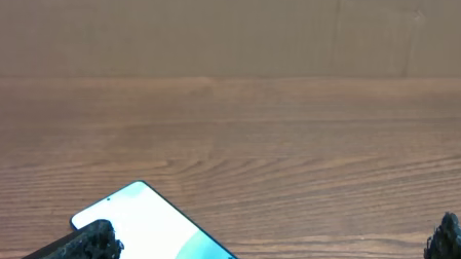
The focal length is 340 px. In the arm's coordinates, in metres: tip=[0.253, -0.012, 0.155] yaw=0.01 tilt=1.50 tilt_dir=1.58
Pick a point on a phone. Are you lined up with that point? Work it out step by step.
Phone: pixel (160, 250)
Spot straight below the gripper: below the picture
Gap right in the picture ≈ -0.091 m
Gap up in the picture ≈ 0.119 m
Picture right, in the arm's axes = (cos(yaw), sin(yaw)) = (cos(0.01), sin(0.01)) = (1.000, 0.010)
Picture up, in the arm's axes = (-sin(yaw), cos(yaw)) = (-0.010, 1.000)
Move = gap right × picture right + gap up × picture up = -0.091 × (1.000, 0.010) + 0.119 × (-0.010, 1.000) = (-0.092, 0.118) m
Goal = tip + move = (0.253, -0.012) + (-0.092, 0.118) = (0.161, 0.106) m
Distance to move = √((-0.092)² + 0.118²) = 0.150 m
Lined up (within 0.02 m)? 0.150 ≥ 0.02, so no
